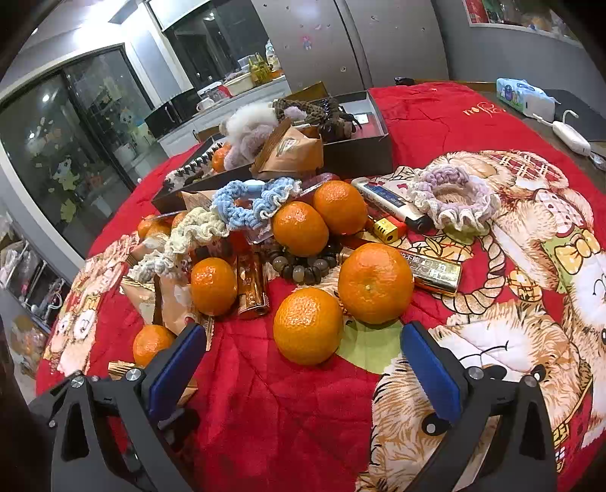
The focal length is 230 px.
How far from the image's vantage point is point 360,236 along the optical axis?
15.9 cm

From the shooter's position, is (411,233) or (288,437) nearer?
(288,437)

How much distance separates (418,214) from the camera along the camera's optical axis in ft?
0.464

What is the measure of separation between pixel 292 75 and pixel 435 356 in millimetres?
1344

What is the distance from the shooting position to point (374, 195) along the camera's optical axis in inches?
6.66

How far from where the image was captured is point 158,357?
7.6cm

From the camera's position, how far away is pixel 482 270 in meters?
0.110

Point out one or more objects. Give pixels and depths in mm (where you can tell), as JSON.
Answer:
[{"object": "bead bracelet", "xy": [303, 265]}, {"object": "bigger mandarin", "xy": [375, 282], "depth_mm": 103}]

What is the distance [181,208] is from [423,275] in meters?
0.288

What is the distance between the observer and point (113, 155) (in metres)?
1.287

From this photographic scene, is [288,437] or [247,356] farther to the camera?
[247,356]

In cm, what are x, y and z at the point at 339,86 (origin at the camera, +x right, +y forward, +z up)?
(19.9, 98.3, 90.4)

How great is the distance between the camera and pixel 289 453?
0.085 metres

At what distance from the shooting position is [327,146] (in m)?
0.189

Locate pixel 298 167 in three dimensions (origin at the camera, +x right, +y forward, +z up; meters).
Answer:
(-0.003, 0.155, 0.063)

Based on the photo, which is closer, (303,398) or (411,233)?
(303,398)

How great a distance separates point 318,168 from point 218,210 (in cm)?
7.9

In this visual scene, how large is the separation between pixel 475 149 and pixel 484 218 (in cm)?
14.1
